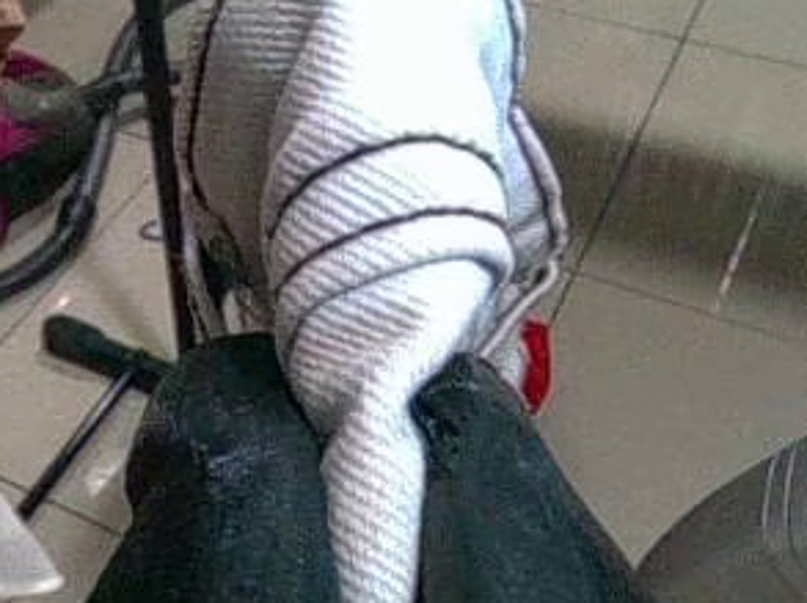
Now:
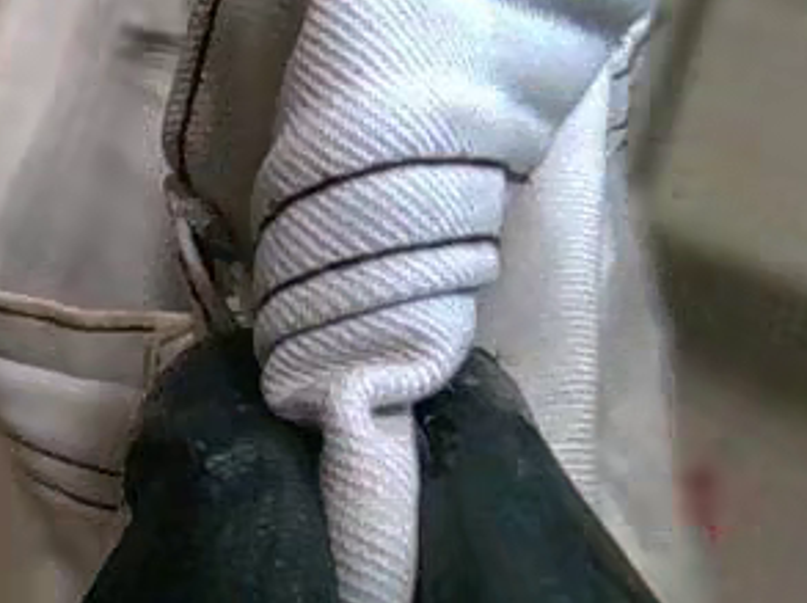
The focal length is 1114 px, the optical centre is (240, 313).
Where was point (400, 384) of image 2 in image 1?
moved
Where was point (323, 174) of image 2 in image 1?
moved
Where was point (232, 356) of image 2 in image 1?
on the gripper
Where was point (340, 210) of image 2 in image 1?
moved
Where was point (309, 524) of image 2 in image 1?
on the gripper
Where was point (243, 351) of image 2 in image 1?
on the gripper
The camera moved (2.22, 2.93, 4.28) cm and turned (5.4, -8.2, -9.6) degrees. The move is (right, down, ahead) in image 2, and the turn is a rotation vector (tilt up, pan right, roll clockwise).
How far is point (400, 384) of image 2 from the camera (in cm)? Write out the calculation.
Match in image 1: it moved, so can't triangulate
Depth ≈ 7.1 cm
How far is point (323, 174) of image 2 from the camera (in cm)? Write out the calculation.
Match in image 1: it moved, so can't triangulate
Depth ≈ 7.5 cm
